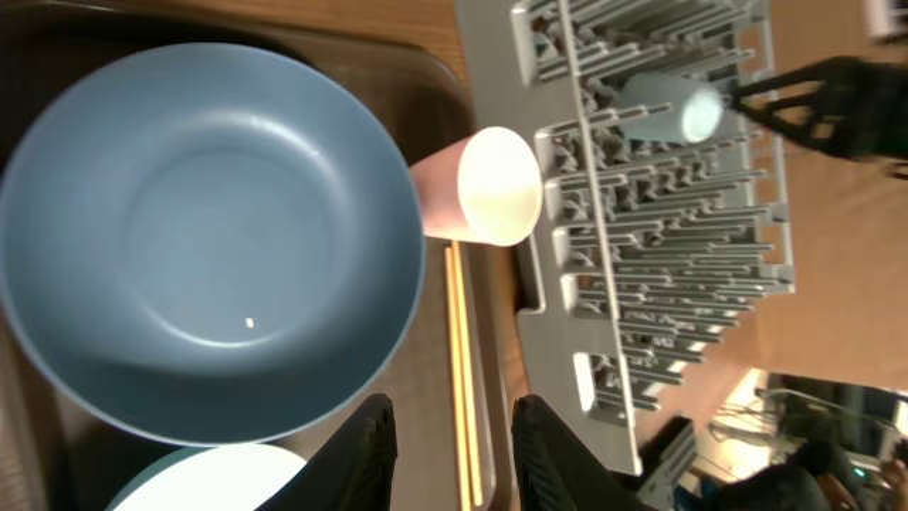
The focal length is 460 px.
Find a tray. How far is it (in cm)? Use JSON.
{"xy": [71, 460], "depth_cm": 22.2}
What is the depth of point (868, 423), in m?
2.389
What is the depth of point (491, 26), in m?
0.365
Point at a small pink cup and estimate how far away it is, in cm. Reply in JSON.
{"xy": [477, 179], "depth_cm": 31.8}
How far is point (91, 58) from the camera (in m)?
0.229
